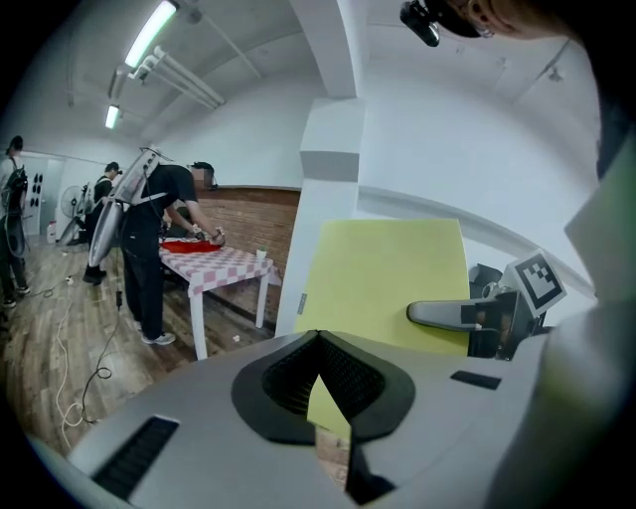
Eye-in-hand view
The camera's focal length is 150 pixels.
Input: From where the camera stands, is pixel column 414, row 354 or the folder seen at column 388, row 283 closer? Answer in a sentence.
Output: For pixel column 414, row 354 versus the folder seen at column 388, row 283, closer to the camera is pixel column 414, row 354.
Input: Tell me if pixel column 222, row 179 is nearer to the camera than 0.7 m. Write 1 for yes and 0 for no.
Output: 0
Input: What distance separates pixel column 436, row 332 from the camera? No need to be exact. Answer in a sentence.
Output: The z-distance from the camera to pixel column 436, row 332 is 0.14 m.
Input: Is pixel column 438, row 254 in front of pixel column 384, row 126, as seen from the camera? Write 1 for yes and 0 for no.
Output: 1
